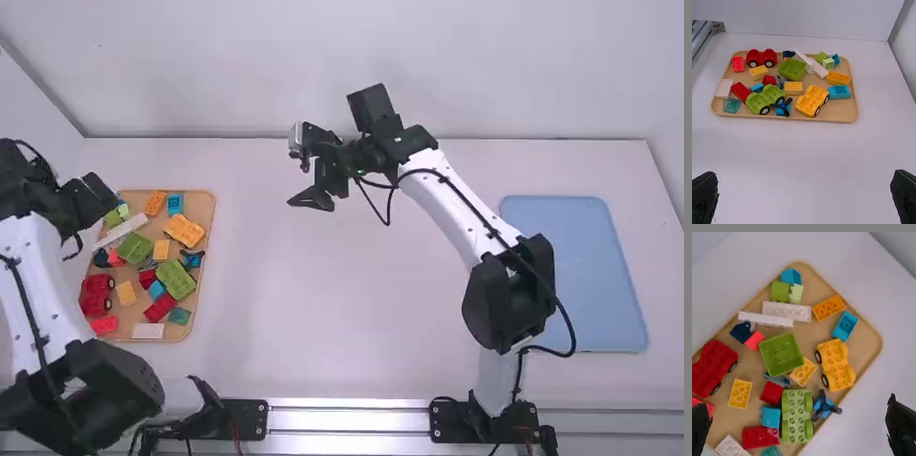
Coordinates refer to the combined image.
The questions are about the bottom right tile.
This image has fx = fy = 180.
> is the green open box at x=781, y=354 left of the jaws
Yes.
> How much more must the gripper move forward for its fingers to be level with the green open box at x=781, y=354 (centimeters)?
23
